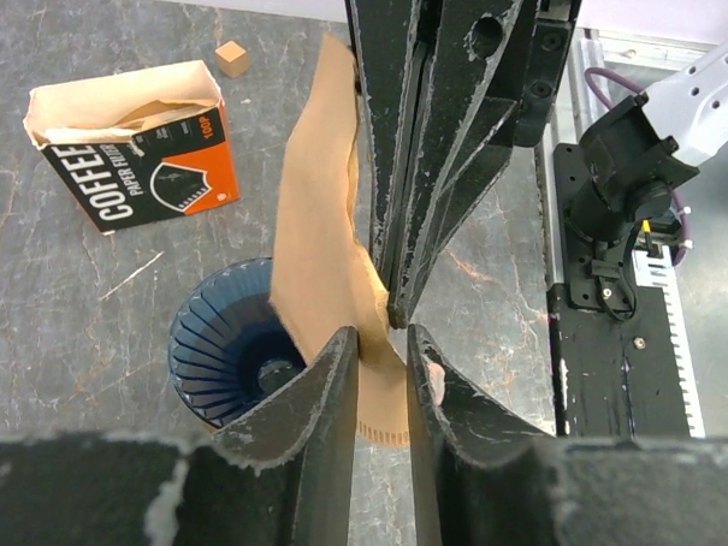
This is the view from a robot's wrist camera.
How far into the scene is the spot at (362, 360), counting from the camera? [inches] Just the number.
6.2

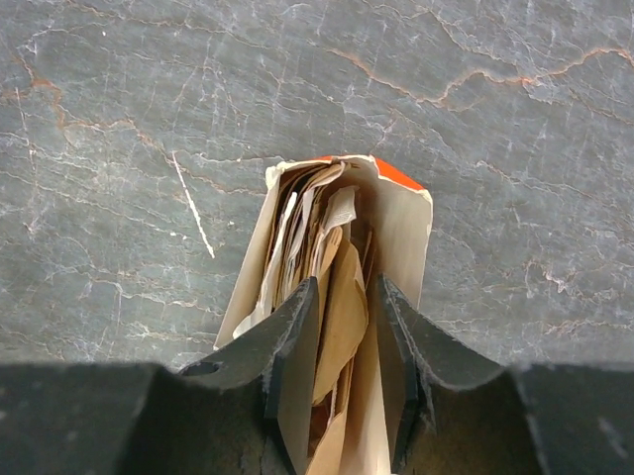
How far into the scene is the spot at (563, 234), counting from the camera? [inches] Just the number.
11.6

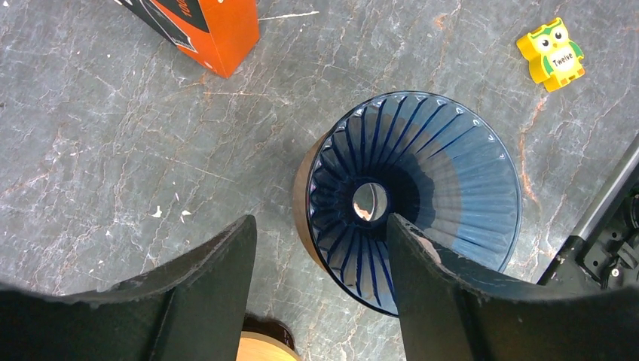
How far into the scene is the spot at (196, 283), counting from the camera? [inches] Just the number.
3.1

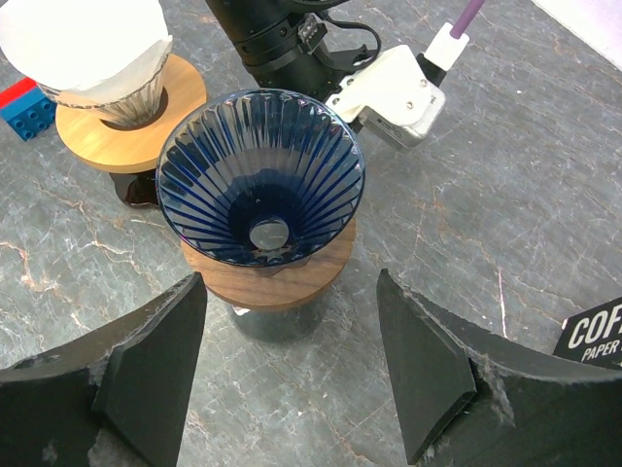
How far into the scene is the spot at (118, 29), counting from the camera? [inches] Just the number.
10.0

